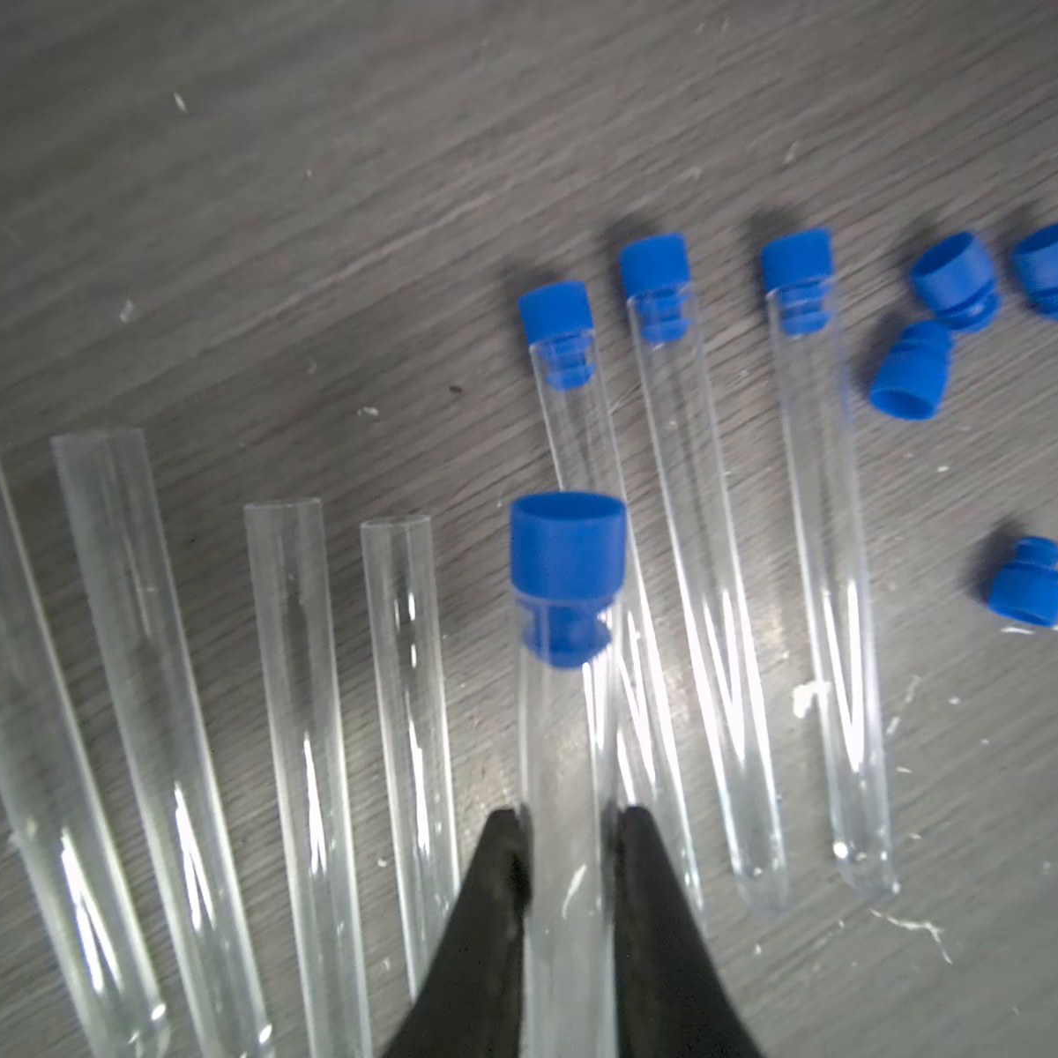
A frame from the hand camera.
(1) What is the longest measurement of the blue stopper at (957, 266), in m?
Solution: 0.022 m
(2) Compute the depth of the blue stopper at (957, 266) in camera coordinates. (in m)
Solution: 0.138 m
